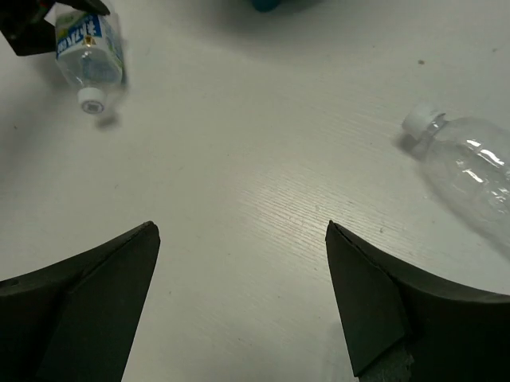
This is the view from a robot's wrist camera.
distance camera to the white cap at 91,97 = 360 mm
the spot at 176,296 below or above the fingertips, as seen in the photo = below
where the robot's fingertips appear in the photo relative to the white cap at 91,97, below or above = below
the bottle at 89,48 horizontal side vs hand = left
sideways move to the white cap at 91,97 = left by 186 mm
